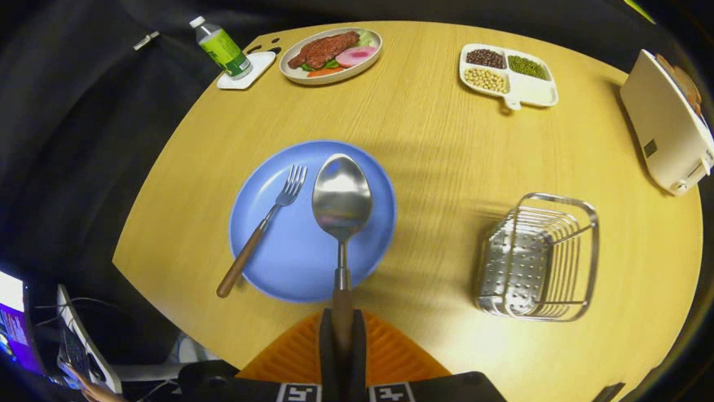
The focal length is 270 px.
When the fork at pixel <251, 245> and the green bottle at pixel <222, 48> are compared by distance to the camera, the closer is the fork.
As far as I can tell, pixel <537, 133> is 0.287 m from the camera.
Seen from the camera, pixel <491, 46> lies at a depth of 0.352 m.
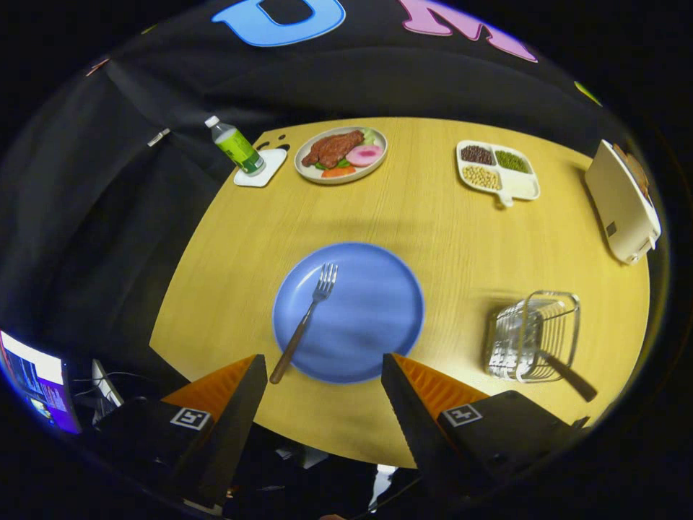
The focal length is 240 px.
As far as I can tell, the round yellow wooden table at pixel <471, 238> is 0.315 m from the camera.
Seen from the camera, pixel <388, 304> lies at a depth of 0.302 m.
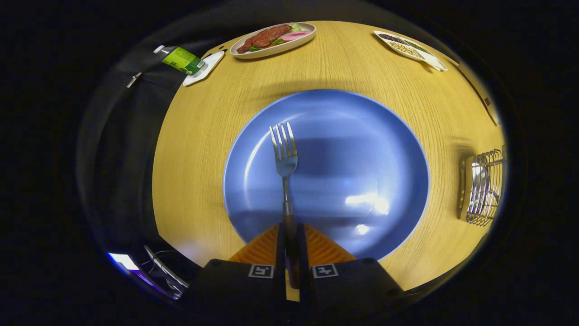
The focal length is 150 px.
As far as I can tell, pixel <262, 264> is 0.072 m from the camera.
Seen from the camera, the blue plate at pixel <325, 180> lies at a depth of 0.146 m.
